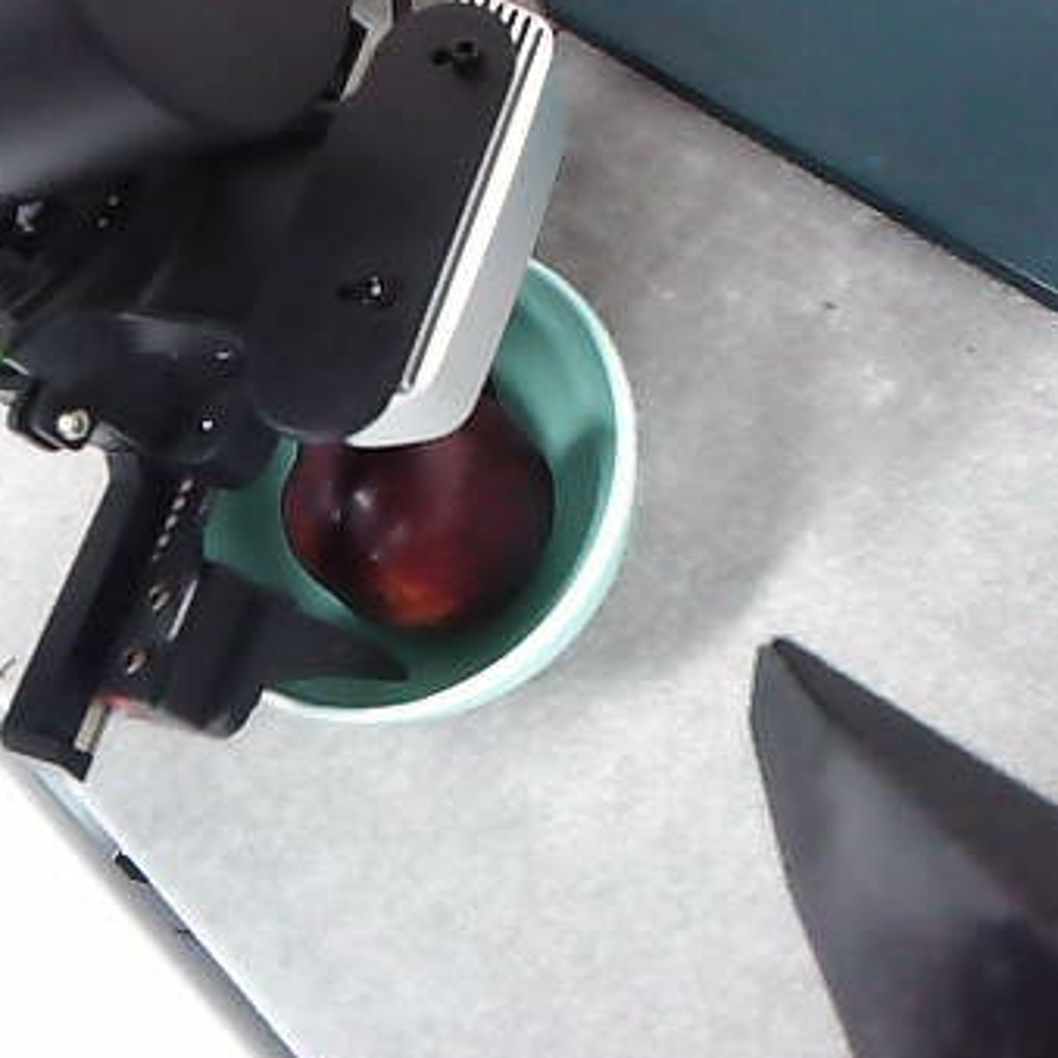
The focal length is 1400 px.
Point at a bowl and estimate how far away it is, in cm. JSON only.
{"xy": [594, 454], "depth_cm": 31.5}
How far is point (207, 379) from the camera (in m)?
0.246
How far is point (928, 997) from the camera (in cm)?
9.2
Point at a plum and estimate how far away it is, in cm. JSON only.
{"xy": [419, 519], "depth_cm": 30.6}
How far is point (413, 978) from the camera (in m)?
0.337
